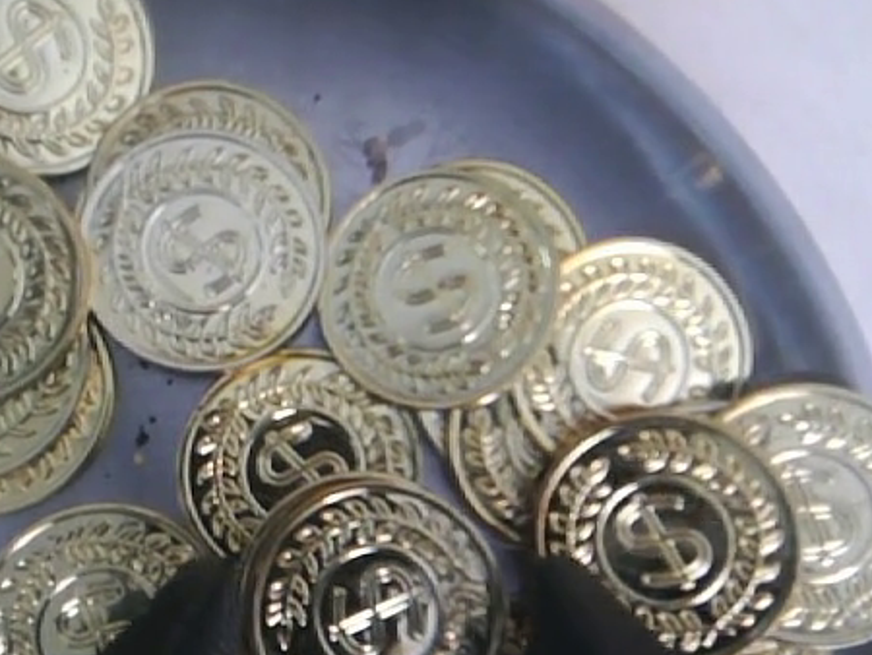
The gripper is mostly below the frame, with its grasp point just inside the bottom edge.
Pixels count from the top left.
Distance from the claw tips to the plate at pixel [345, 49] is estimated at 8 cm.
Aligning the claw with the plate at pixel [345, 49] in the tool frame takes 1 cm left and 7 cm up.
